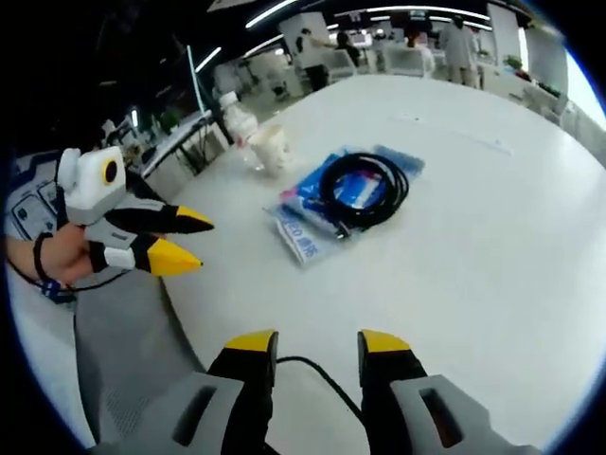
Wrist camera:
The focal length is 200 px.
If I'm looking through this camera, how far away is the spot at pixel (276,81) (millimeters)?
Its depth is about 3184 mm.

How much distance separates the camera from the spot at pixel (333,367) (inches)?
6.0 in.

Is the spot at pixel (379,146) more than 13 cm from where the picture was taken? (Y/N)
Y.

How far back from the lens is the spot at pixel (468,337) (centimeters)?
Looks like 12.5 cm.

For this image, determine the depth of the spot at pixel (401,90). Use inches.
Around 20.3 in.

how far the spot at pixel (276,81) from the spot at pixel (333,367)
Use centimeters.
The distance is about 454.1 cm.

